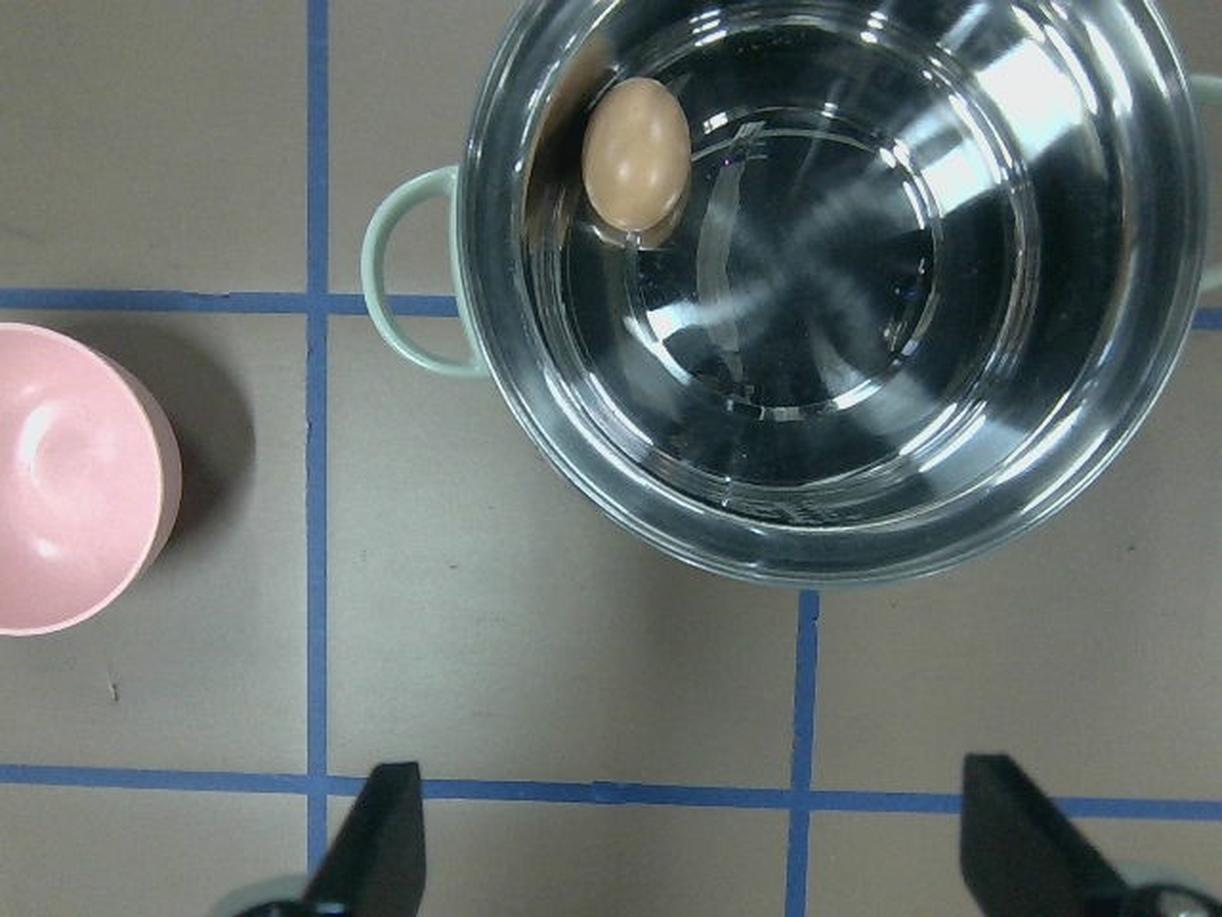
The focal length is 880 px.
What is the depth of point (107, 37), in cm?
41.3
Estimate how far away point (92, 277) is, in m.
0.423
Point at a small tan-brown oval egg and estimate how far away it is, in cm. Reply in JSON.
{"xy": [638, 142], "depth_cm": 33.5}
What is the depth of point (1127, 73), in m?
0.282
